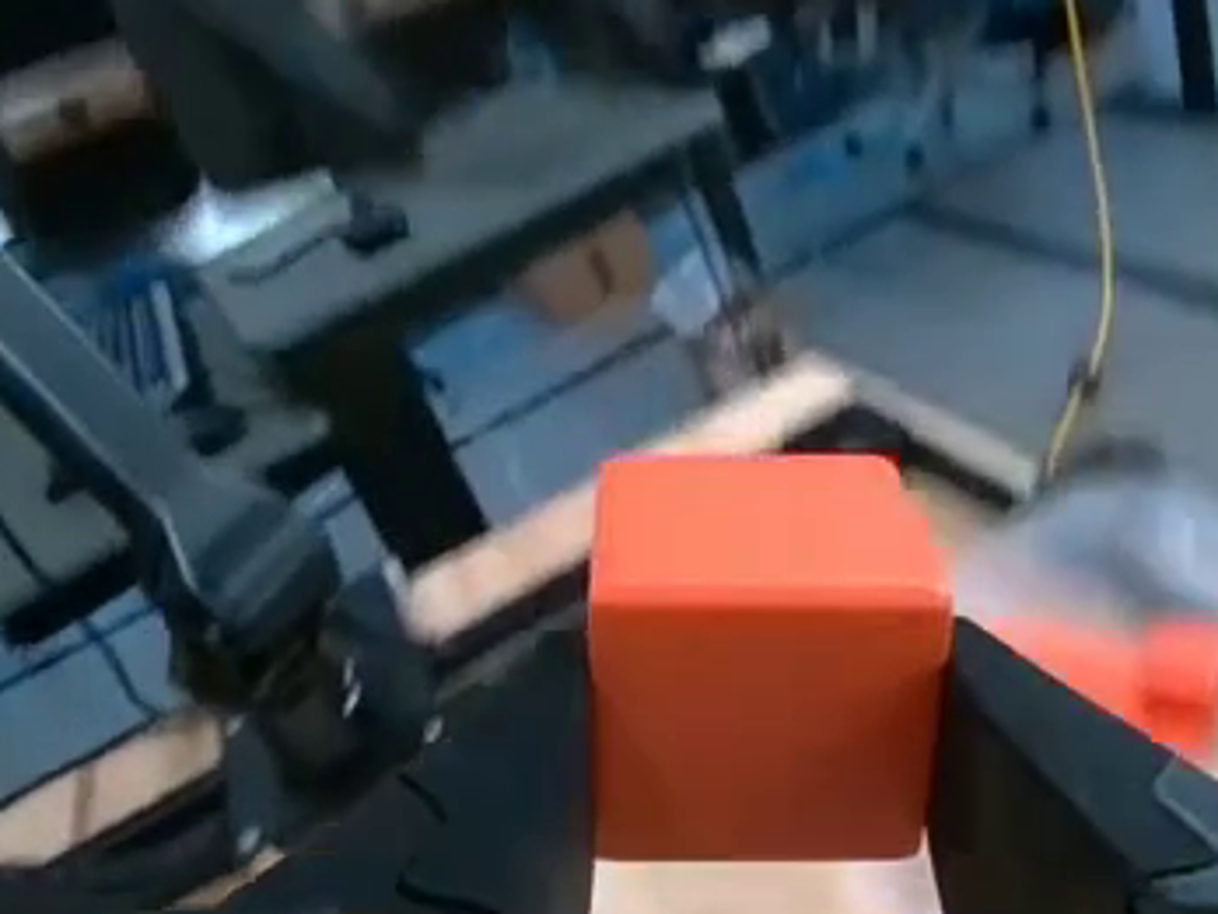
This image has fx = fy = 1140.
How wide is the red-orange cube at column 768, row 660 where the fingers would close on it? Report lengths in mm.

30 mm

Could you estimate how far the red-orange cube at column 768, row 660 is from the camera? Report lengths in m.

0.094 m

